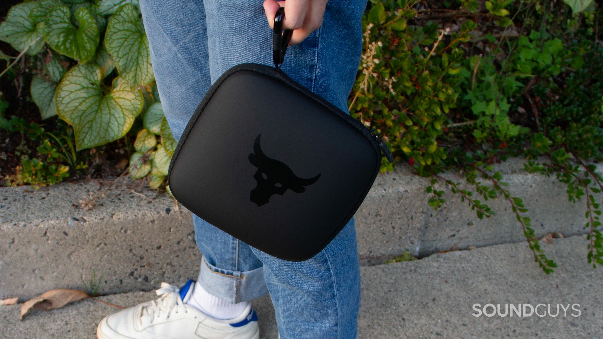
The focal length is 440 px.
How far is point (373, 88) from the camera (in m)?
0.78
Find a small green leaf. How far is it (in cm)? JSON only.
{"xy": [96, 106], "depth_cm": 70.2}
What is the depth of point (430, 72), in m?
0.76
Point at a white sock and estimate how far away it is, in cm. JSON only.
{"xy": [214, 304], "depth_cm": 62.2}
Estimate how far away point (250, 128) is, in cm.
35.9
